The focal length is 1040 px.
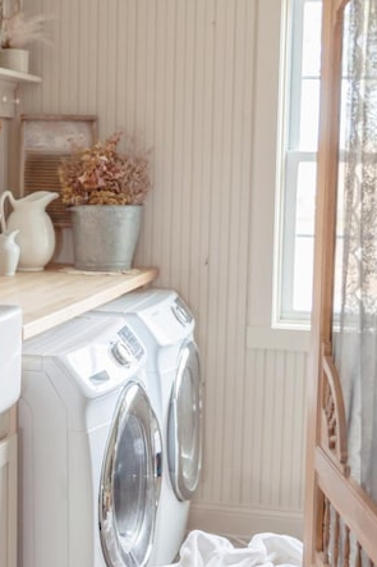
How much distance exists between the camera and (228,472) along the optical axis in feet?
13.9

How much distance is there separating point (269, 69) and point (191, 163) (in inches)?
18.5

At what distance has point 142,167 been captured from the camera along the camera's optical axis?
4.07 m

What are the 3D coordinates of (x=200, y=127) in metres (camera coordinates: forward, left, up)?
(4.10, -0.04, 0.62)

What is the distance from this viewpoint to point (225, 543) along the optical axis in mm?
3215

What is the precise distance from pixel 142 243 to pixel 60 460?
1595mm

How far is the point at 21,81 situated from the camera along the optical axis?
13.5ft

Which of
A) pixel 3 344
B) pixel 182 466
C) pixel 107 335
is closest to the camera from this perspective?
pixel 3 344

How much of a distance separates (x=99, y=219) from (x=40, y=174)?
18.3 inches

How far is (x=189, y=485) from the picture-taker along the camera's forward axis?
3.99 m

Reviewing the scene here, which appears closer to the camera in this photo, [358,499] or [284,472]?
[358,499]

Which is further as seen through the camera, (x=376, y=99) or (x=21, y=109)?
(x=21, y=109)

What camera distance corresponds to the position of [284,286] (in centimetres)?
418

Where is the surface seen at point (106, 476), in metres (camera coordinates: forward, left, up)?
(2.86, 0.23, -0.53)

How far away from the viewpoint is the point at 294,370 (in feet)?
13.5

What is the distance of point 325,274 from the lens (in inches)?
70.3

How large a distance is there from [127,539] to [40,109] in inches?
74.5

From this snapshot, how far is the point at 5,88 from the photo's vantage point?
4105 mm

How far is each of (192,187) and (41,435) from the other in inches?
64.2

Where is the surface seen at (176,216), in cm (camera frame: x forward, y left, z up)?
(417, 5, 27)

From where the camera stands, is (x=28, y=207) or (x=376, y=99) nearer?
(x=376, y=99)

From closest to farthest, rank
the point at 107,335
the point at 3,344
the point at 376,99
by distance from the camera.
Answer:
1. the point at 376,99
2. the point at 3,344
3. the point at 107,335

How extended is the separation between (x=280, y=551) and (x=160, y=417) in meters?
0.61
